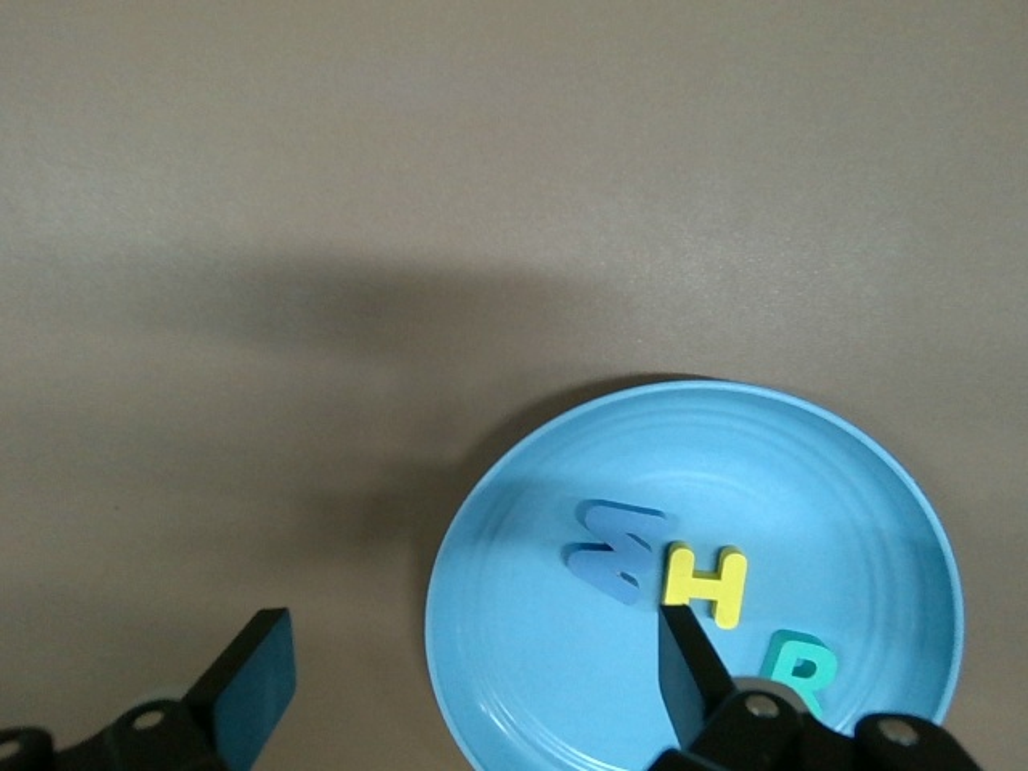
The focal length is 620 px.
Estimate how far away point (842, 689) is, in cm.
24.7
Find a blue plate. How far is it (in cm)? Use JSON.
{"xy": [530, 643], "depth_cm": 25.2}
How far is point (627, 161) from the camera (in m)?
0.230
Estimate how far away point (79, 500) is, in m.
0.261
